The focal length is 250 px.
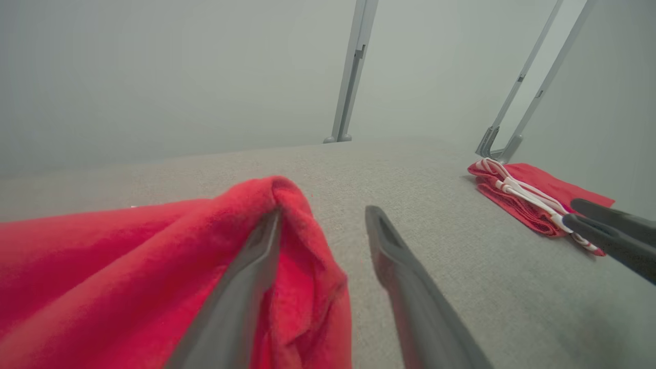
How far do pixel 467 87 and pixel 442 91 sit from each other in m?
0.143

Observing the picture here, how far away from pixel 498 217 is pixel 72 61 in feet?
2.220

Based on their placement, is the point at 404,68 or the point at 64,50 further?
the point at 404,68

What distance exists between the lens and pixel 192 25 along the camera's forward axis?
1.469 feet

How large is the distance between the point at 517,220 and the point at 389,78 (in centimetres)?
58.6

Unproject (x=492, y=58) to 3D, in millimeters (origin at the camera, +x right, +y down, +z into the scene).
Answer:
(666, -484, 981)

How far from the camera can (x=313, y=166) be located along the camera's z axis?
337 millimetres

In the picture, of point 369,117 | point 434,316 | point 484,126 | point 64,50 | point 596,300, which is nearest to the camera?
point 434,316

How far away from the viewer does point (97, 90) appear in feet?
1.379

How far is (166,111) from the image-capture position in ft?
1.644

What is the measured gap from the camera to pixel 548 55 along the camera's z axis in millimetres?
1053

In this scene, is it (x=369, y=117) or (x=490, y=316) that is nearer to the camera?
(x=490, y=316)

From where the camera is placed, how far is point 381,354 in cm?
16.0

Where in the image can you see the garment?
(102,266)

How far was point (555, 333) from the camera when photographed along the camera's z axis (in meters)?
0.206

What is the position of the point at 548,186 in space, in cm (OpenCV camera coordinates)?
(34.5, 1.2, 37.8)

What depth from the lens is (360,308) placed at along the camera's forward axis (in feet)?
0.593

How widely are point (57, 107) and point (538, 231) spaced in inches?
29.46
